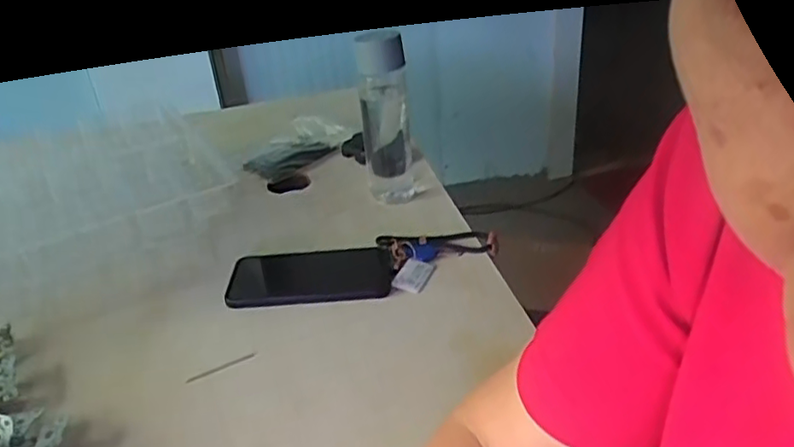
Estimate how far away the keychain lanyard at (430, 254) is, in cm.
67.8
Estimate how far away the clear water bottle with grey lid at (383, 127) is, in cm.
75.3
